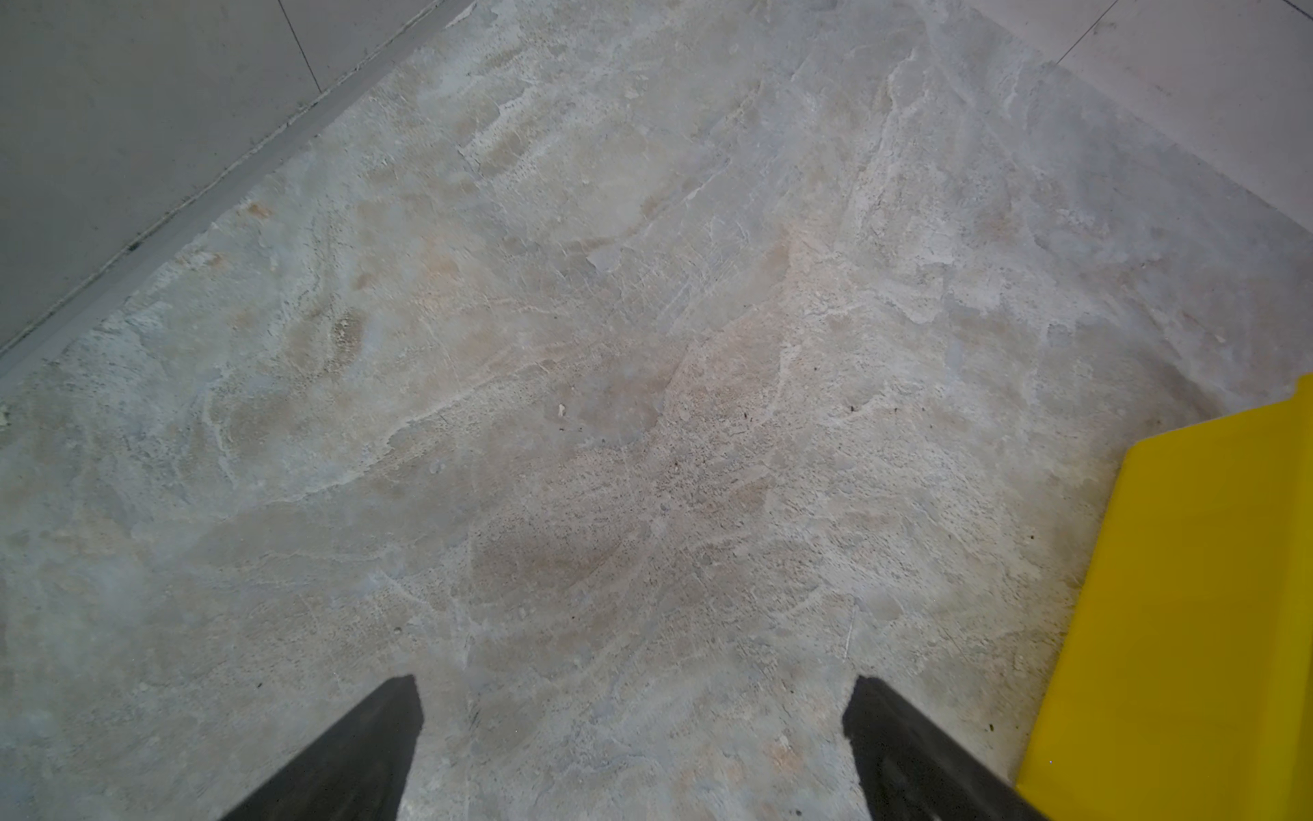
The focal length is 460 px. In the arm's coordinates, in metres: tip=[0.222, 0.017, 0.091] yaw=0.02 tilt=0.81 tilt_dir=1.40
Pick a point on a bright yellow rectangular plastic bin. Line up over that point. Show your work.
Bright yellow rectangular plastic bin: at (1173, 725)
Going straight down, the gripper lands at: (598, 641)
Offset right in the picture ≈ 0.190 m
Offset up in the picture ≈ -0.025 m
Picture right, in the arm's axes = (cos(yaw), sin(yaw)) = (cos(0.02), sin(0.02)) = (1.000, 0.020)
Picture up, in the arm's axes = (-sin(yaw), cos(yaw)) = (-0.020, 1.000)
Move = offset right × picture right + offset up × picture up = 0.190 × (1.000, 0.020) + (-0.025) × (-0.020, 1.000) = (0.191, -0.021) m
New position = tip + move = (0.222, 0.017) + (0.191, -0.021) = (0.413, -0.004) m
Distance to move = √(0.191² + (-0.021)²) = 0.192 m
Already lined up (within 0.02 m)? 0.192 ≥ 0.02, so no
